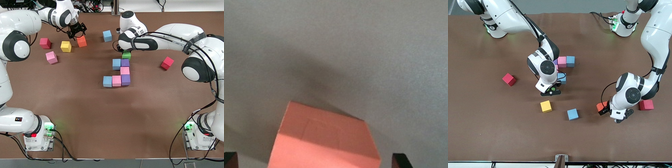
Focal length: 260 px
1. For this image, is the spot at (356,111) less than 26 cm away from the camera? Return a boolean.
True
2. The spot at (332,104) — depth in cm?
20.5
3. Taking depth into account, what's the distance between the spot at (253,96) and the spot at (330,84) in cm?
6.0
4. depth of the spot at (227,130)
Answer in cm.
20.4
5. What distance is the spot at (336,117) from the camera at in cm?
19.9
